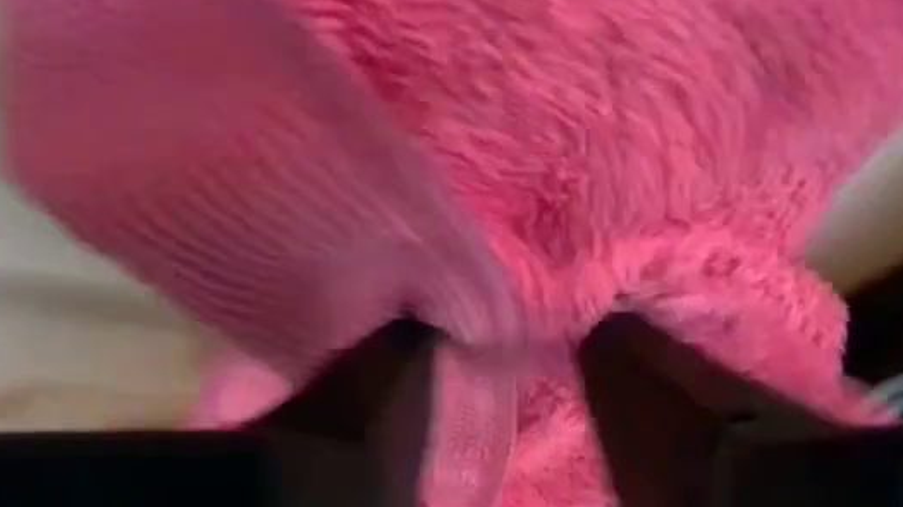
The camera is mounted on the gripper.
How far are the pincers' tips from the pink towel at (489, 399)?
about 0.8 inches

